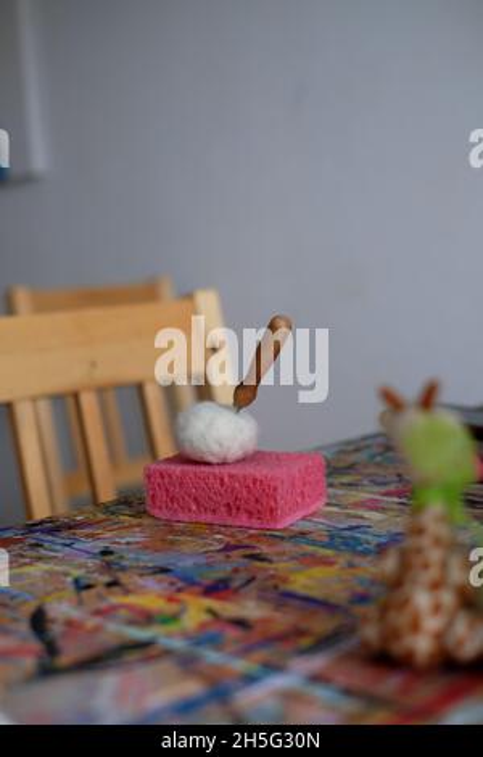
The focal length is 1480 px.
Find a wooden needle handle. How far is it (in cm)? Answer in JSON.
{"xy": [263, 359], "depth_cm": 88.2}
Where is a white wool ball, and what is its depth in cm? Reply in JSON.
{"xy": [214, 434], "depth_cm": 88.0}
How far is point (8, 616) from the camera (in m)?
0.737
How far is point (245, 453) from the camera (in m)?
0.903
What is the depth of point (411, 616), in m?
0.651
